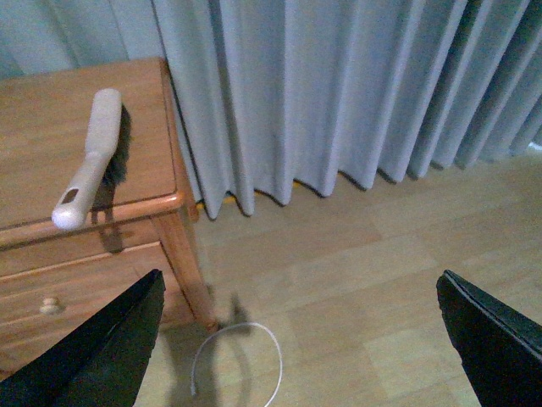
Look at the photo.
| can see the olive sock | No |
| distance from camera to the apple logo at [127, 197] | Not found |
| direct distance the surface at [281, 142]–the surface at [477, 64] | 55.7 cm |
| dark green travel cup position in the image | Not in the image |
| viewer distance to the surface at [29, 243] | 42.6 cm |
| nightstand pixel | [51, 144] |
